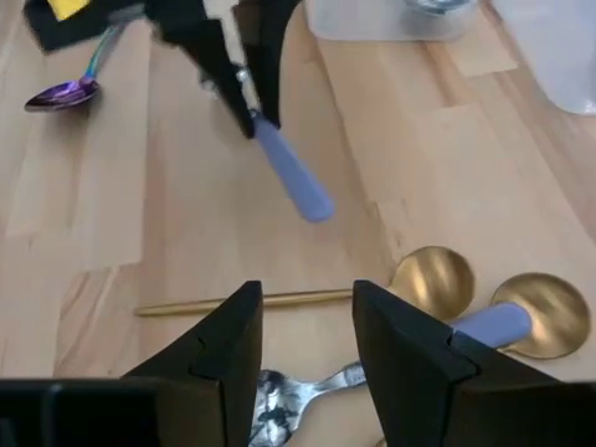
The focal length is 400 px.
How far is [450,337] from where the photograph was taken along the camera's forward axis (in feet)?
0.241

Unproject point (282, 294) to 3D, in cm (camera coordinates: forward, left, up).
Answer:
(22.2, 0.9, -3.9)

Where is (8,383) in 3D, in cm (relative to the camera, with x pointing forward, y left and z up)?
(3.3, 2.5, -1.4)

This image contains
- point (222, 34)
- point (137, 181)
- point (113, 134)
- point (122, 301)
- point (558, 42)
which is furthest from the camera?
point (558, 42)

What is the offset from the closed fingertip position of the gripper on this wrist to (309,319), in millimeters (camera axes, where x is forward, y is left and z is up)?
(105, -2, -32)

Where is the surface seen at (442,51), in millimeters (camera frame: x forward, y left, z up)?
(315, -111, 132)

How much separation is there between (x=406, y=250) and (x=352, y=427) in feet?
0.323

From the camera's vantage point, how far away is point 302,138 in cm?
27.8

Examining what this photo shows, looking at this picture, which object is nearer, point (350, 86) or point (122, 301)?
point (122, 301)

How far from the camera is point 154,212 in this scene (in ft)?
0.828

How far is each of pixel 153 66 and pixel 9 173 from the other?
13.8cm

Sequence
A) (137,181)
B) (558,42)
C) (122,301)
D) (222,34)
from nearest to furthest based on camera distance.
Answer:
(222,34), (122,301), (137,181), (558,42)

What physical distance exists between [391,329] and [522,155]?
22.8 centimetres

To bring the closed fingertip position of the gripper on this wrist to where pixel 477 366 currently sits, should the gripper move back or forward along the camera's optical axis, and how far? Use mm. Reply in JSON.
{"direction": "back", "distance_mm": 46}

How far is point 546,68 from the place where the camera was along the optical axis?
11.73 inches

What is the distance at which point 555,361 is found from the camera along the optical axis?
199mm

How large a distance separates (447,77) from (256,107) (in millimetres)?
151

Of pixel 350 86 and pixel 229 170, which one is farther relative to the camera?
pixel 350 86

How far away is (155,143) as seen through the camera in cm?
28.2

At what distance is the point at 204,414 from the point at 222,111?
275 millimetres

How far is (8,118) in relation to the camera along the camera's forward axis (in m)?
0.304

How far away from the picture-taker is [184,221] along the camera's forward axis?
0.248m

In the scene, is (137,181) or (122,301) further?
(137,181)

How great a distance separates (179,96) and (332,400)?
241 millimetres

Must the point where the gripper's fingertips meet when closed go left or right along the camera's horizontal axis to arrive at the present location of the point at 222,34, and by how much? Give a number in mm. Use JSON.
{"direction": "left", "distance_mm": 42}

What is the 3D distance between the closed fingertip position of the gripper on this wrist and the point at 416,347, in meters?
0.042

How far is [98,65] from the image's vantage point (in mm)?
332
